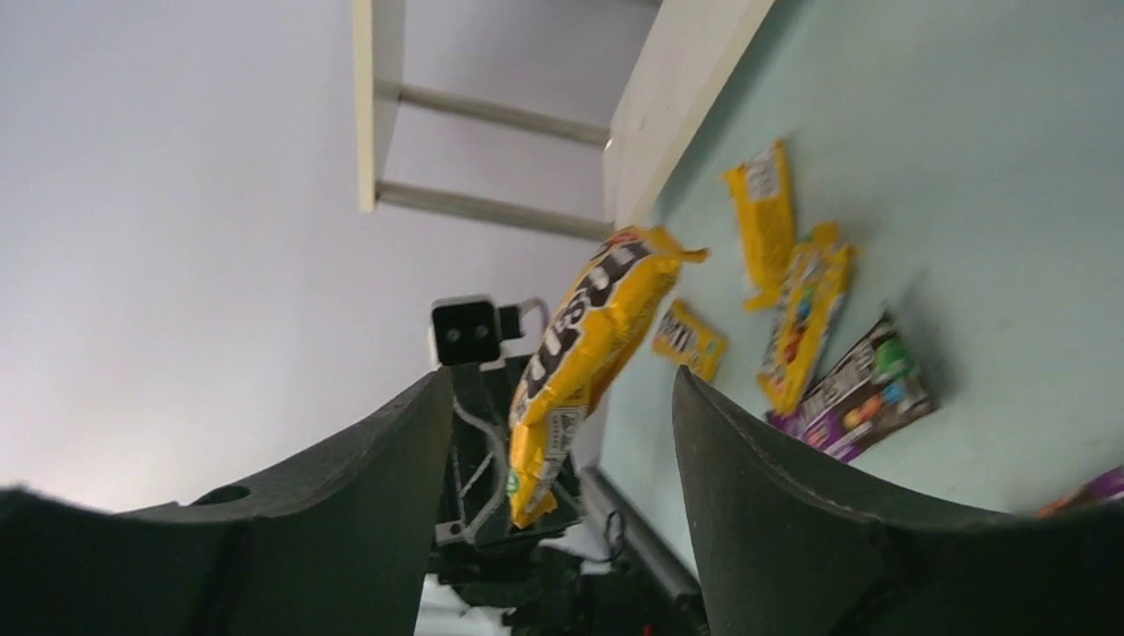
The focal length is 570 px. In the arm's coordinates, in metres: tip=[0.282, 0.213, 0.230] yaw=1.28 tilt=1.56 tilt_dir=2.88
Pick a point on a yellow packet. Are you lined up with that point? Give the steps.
Yellow packet: at (758, 182)
Where the gripper would land if it went straight down: right of the picture
Error right in the picture ≈ -0.110 m
Error up in the picture ≈ 0.275 m
Picture right, in the arm's axes = (cos(yaw), sin(yaw)) = (cos(1.28), sin(1.28)) = (0.287, 0.958)
Picture up, in the arm's axes = (-sin(yaw), cos(yaw)) = (-0.958, 0.287)
Move = error right × picture right + error up × picture up = -0.110 × (0.287, 0.958) + 0.275 × (-0.958, 0.287) = (-0.295, -0.026) m
Goal = tip + move = (0.282, 0.213) + (-0.295, -0.026) = (-0.013, 0.187) m
Length of the move = √((-0.295)² + (-0.026)²) = 0.296 m
Lined up (within 0.02 m)? 0.296 ≥ 0.02, so no
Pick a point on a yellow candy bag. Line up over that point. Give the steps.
Yellow candy bag: at (688, 343)
Where the gripper would land if it went straight down: right of the picture
Error right in the picture ≈ -0.276 m
Error up in the picture ≈ 0.236 m
Picture right, in the arm's axes = (cos(yaw), sin(yaw)) = (cos(1.28), sin(1.28)) = (0.287, 0.958)
Picture up, in the arm's axes = (-sin(yaw), cos(yaw)) = (-0.958, 0.287)
Move = error right × picture right + error up × picture up = -0.276 × (0.287, 0.958) + 0.236 × (-0.958, 0.287) = (-0.305, -0.197) m
Goal = tip + move = (0.282, 0.213) + (-0.305, -0.197) = (-0.023, 0.016) m
Length of the move = √((-0.305)² + (-0.197)²) = 0.363 m
Lined up before the move (within 0.02 m)? 0.363 ≥ 0.02, so no
